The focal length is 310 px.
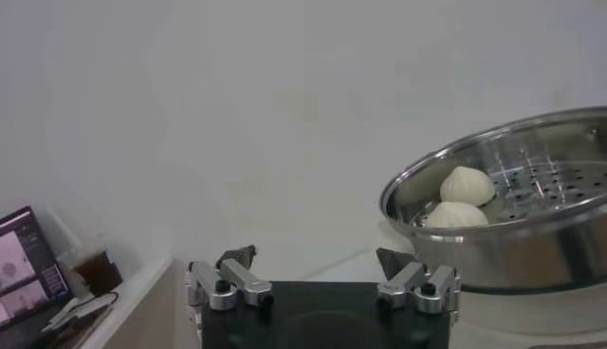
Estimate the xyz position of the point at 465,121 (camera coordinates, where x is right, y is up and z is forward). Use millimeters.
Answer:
(357, 120, 691)

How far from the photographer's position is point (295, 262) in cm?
78.6

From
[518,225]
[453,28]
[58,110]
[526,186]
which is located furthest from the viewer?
[58,110]

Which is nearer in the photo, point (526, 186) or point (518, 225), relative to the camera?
point (518, 225)

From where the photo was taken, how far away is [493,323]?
331mm

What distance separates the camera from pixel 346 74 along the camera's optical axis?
2.247 feet

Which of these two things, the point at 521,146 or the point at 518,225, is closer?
the point at 518,225

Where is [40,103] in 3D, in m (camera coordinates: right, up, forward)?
(-0.602, 0.163, 0.703)

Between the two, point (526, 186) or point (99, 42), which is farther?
point (99, 42)

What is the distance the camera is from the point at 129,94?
2.302 feet

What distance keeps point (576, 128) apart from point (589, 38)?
15.14 inches

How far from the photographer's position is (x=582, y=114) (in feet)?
1.325

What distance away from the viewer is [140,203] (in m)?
0.756

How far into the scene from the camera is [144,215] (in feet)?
2.501

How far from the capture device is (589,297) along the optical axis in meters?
0.272

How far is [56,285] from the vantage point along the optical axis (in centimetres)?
74.6

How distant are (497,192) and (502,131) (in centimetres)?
9.8

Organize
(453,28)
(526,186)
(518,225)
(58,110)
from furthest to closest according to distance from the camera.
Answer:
(58,110) → (453,28) → (526,186) → (518,225)

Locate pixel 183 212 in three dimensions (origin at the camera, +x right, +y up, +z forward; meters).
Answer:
(-0.297, -0.091, 0.761)

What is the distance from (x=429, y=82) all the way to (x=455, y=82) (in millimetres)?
56

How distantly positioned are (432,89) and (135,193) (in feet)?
2.404

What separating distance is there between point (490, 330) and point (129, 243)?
77.8 cm

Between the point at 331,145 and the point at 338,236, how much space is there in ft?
0.738
